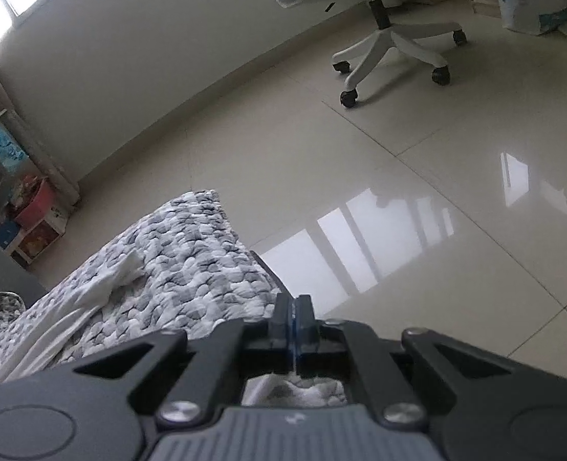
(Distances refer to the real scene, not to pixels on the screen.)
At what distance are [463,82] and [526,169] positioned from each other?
0.465m

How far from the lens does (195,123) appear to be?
1892 millimetres

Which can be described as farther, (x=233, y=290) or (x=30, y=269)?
(x=30, y=269)

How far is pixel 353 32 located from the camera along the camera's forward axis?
180.5 cm

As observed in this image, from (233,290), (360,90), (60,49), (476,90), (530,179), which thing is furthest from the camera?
(60,49)

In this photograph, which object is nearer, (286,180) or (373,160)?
(373,160)

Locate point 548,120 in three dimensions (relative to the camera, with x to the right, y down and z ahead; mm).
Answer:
(665, -268, 755)

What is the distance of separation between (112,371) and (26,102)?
7.419 ft

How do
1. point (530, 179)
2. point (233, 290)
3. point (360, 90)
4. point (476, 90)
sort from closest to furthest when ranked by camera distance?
point (233, 290)
point (530, 179)
point (476, 90)
point (360, 90)

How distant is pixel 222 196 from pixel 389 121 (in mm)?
583

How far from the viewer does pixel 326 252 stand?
85.1cm

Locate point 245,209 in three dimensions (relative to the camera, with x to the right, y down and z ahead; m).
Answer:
(-0.111, -0.061, 1.118)

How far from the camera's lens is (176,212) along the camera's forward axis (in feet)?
1.427

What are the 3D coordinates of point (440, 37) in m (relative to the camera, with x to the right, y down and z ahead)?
(0.643, -0.785, 1.312)

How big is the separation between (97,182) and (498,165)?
203.6cm

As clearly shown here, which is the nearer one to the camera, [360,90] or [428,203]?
[428,203]

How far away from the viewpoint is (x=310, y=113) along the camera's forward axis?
134.8 centimetres

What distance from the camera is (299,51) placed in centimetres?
196.1

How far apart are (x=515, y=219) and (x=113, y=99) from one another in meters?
1.978

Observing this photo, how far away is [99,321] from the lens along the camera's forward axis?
13.57 inches

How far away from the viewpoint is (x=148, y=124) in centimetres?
199.9

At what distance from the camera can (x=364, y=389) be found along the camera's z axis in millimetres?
70

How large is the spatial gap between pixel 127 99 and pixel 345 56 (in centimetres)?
121.8
